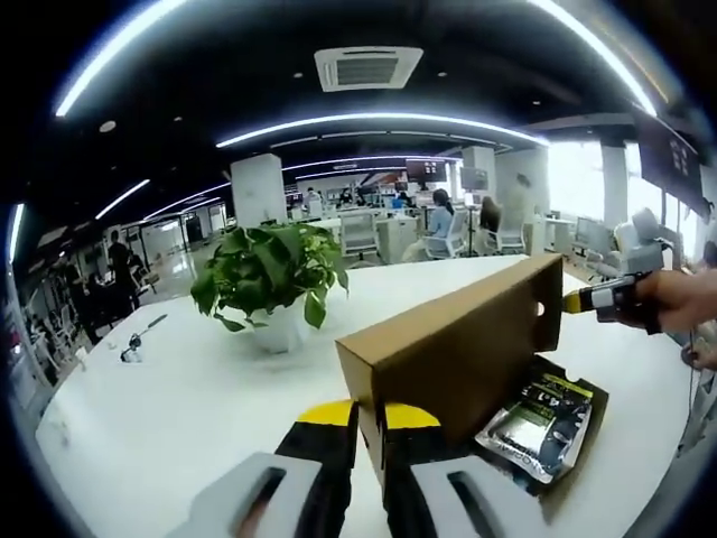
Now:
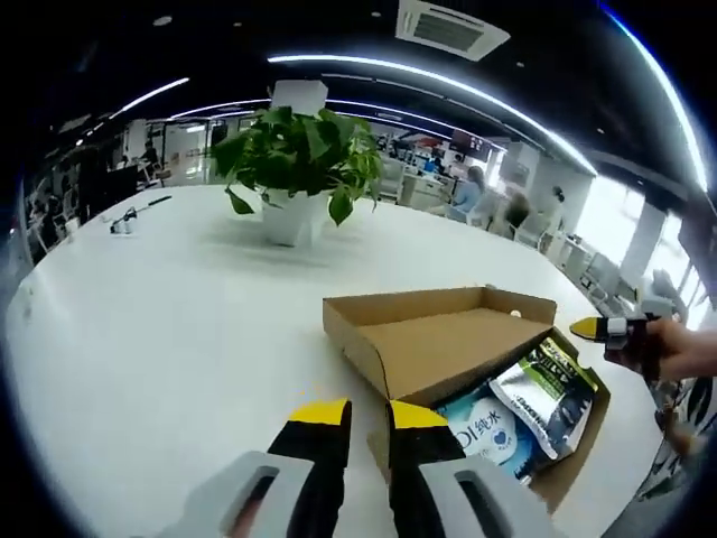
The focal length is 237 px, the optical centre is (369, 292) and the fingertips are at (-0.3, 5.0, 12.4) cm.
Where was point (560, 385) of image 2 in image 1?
[549, 410]
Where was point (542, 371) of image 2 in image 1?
[529, 405]
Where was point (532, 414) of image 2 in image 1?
[522, 449]
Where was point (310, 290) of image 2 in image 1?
[311, 391]
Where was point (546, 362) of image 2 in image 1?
[532, 393]
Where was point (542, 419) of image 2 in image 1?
[532, 451]
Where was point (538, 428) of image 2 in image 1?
[529, 460]
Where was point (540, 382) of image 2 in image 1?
[527, 417]
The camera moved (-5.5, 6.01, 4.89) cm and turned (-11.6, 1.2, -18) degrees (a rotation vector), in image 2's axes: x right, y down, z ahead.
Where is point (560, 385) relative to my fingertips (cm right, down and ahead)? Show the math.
Same point in image 1: (549, 410)
Lens distortion: too large to triangulate
Depth ≈ 20.0 cm
Right of the camera ≈ 23.2 cm
Down from the camera ≈ 11.3 cm
Offset = (right, down, depth) - fingertips = (23.2, 11.3, 20.0) - (-0.3, 5.0, 12.4) = (23.5, 6.3, 7.6) cm
Would closing now pinch that exact spot? no
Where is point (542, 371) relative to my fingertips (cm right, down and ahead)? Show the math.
Same point in image 1: (529, 405)
Lens distortion: too large to triangulate
Depth ≈ 22.1 cm
Right of the camera ≈ 21.3 cm
Down from the camera ≈ 9.8 cm
Offset = (right, down, depth) - fingertips = (21.3, 9.8, 22.1) - (-0.3, 5.0, 12.4) = (21.6, 4.8, 9.7) cm
Would closing now pinch that exact spot? no
